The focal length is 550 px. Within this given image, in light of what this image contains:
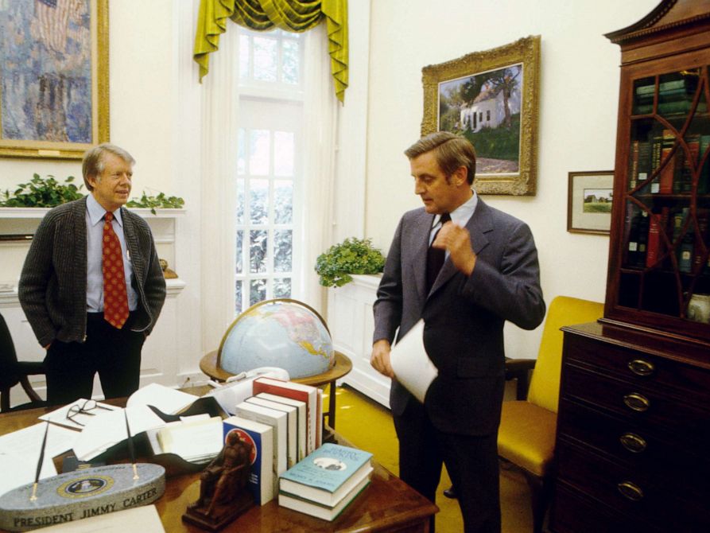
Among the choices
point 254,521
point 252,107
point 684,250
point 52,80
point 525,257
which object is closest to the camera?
point 254,521

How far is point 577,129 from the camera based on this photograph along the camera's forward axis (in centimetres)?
331

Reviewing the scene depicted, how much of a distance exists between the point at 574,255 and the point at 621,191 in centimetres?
87

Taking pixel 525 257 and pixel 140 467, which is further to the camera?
pixel 525 257

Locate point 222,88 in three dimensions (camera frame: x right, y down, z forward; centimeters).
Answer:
(-119, -159, 492)

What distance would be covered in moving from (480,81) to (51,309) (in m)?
3.10

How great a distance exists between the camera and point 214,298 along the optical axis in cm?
514

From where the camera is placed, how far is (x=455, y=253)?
1.77 metres

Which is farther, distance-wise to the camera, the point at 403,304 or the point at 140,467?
the point at 403,304

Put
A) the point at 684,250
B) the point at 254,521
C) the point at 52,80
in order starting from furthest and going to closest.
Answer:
the point at 52,80
the point at 684,250
the point at 254,521

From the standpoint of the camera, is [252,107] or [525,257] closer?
[525,257]

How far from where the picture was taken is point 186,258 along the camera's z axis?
4901mm

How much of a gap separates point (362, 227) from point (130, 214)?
9.33ft

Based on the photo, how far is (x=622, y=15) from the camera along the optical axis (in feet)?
9.90

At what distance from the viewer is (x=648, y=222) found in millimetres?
2465

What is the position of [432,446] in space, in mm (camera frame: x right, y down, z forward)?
(298, 689, 2123)

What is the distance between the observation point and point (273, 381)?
169cm

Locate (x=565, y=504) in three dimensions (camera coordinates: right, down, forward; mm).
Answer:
(990, 1120, 2621)

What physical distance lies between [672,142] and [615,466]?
4.60 ft

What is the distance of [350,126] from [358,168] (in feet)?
1.39

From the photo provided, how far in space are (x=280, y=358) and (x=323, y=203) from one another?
303cm

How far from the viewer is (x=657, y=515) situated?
2268 millimetres

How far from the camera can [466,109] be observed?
161 inches
